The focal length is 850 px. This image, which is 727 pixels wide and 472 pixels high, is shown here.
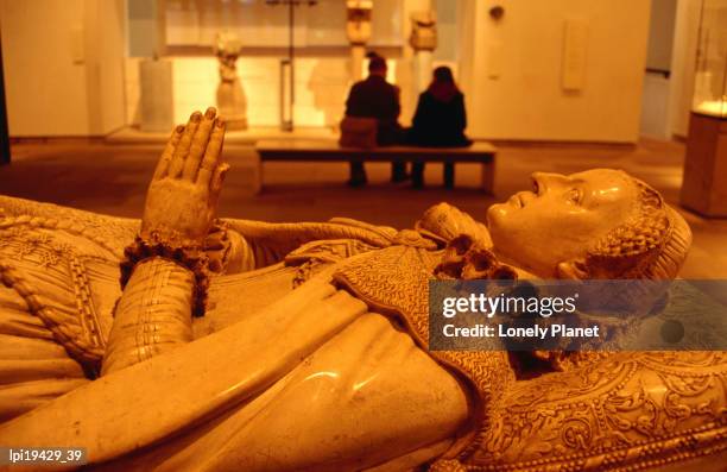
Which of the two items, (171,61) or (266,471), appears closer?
(266,471)

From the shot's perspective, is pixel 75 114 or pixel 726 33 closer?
pixel 726 33

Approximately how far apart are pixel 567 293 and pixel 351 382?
0.74 metres

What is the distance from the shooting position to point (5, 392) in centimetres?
208

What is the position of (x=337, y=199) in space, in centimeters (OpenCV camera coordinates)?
(-25, -37, 848)

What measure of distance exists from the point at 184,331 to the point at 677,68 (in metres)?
14.3

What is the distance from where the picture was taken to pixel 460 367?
208 centimetres

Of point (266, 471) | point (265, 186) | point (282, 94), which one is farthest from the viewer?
point (282, 94)

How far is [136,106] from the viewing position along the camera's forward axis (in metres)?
14.2

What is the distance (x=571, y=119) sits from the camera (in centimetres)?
1335

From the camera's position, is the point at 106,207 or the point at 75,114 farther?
the point at 75,114

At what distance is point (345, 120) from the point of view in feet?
29.3

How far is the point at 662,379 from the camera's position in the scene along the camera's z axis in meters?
2.24

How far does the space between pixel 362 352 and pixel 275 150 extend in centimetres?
689

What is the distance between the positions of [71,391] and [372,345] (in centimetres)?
72

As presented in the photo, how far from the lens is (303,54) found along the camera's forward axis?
1468cm

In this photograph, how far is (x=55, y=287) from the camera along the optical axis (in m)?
2.39

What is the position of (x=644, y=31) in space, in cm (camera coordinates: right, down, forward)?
(431, -314, 1307)

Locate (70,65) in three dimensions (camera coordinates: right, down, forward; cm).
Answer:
(-426, -247, 1238)

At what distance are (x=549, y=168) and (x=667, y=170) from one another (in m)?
1.54

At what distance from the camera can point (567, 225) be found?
2402 millimetres

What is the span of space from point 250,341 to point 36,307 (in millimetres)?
634

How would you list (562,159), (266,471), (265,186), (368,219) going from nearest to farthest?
1. (266,471)
2. (368,219)
3. (265,186)
4. (562,159)
